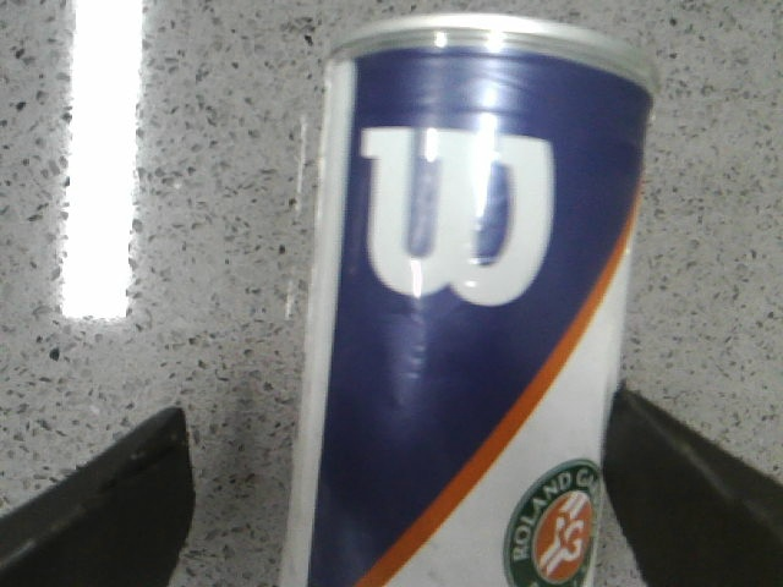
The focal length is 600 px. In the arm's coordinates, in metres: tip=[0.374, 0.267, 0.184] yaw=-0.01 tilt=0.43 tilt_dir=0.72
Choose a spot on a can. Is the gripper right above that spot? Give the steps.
Can: pixel (482, 146)
Spot straight below the gripper: (403, 444)
Gap right in the picture ≈ 0.009 m
Gap up in the picture ≈ 0.055 m
Picture right, in the arm's axes = (cos(yaw), sin(yaw)) = (cos(-0.01), sin(-0.01)) = (1.000, -0.010)
Picture up, in the arm's axes = (-sin(yaw), cos(yaw)) = (0.010, 1.000)
Move = gap right × picture right + gap up × picture up = 0.009 × (1.000, -0.010) + 0.055 × (0.010, 1.000) = (0.010, 0.055) m
New position = tip + move = (0.374, 0.267) + (0.010, 0.055) = (0.384, 0.322) m
Length of the move = √(0.010² + 0.055²) = 0.056 m
Lined up (within 0.02 m)? 0.056 ≥ 0.02, so no
